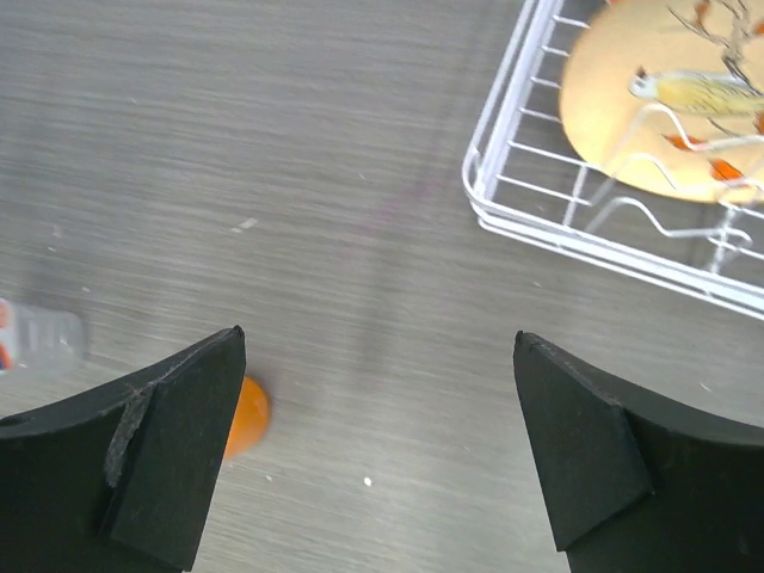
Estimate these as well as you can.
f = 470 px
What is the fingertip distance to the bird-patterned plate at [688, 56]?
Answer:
26 centimeters
